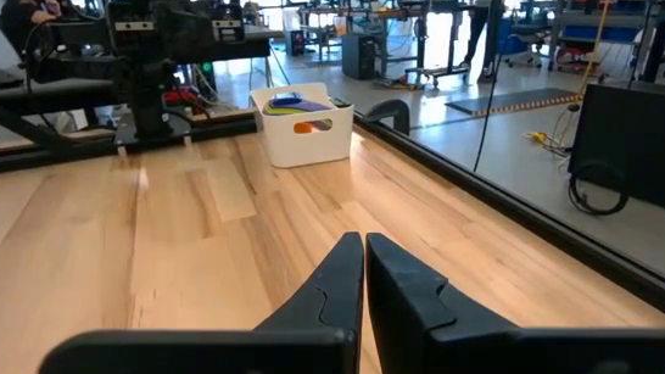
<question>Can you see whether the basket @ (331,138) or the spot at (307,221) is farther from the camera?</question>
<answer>The basket @ (331,138).</answer>
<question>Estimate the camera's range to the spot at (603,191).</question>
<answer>~216 centimeters.</answer>
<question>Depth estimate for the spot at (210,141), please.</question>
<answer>~71 centimeters.</answer>
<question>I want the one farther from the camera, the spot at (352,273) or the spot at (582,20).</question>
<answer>The spot at (582,20).</answer>
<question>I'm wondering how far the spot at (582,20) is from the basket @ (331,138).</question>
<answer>~546 centimeters.</answer>
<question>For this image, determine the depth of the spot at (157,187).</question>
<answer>~54 centimeters.</answer>
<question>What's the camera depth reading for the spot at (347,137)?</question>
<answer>~61 centimeters.</answer>
